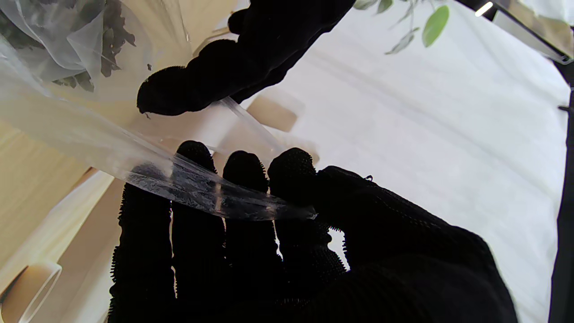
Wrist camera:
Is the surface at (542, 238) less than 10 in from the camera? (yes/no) No
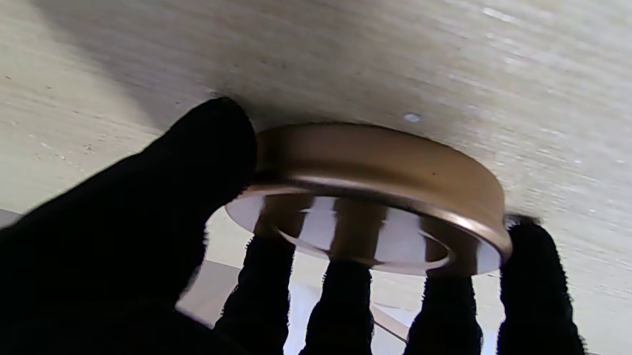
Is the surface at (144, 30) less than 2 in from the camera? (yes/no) No
